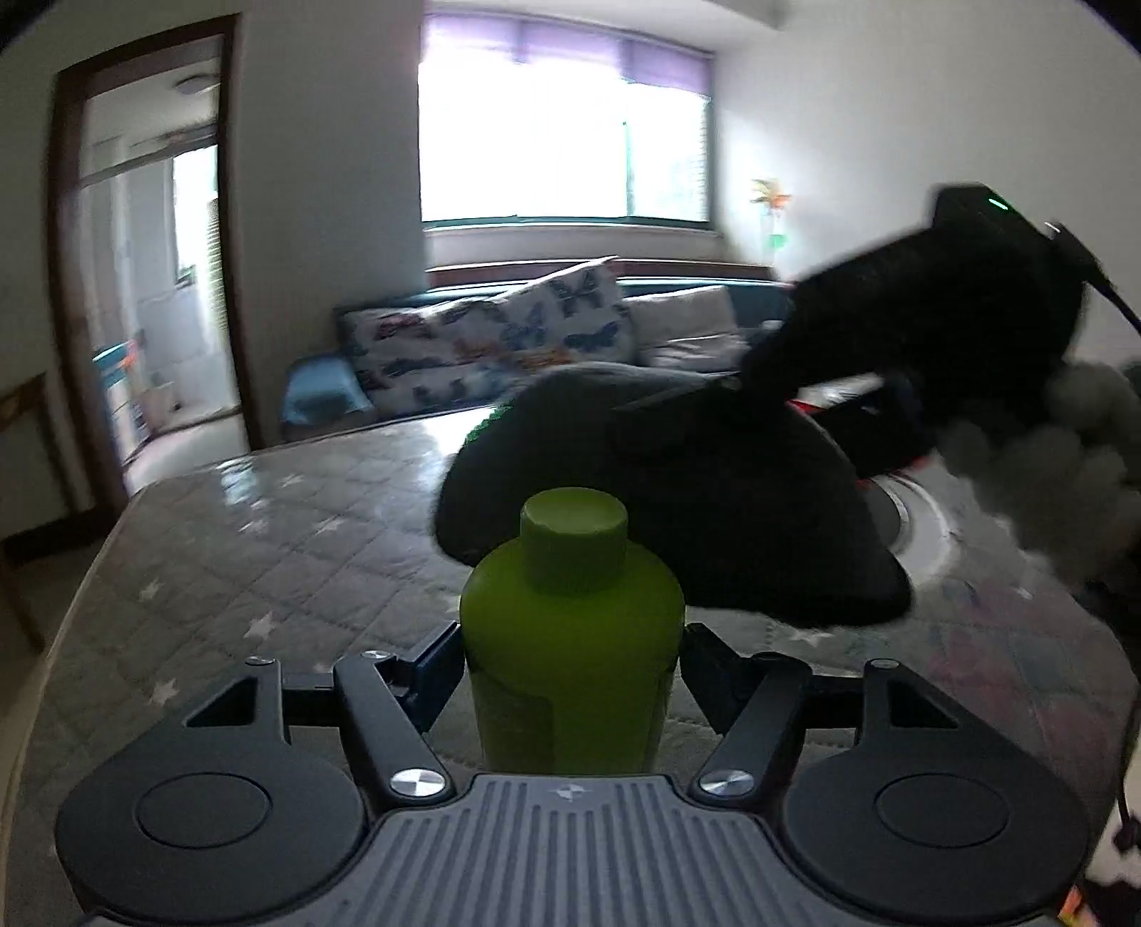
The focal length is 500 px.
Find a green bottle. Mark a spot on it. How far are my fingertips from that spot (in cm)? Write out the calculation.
Where the fingertips would meet: pixel (576, 629), depth ≈ 13.1 cm
Green bottle: pixel (572, 619), depth ≈ 10.7 cm
Ahead = object depth - fingertip depth = 10.7 - 13.1 = -2.4 cm
Right of the fingertips ≈ -0.1 cm
Down from the fingertips ≈ -0.9 cm
Total distance = sqrt(ahead^2 + right^2 + down^2) = sqrt((-2.4)^2 + (-0.1)^2 + (-0.9)^2) = 2.6 cm
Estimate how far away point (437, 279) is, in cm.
172.2
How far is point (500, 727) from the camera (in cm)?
12.2
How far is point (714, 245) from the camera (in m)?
2.53
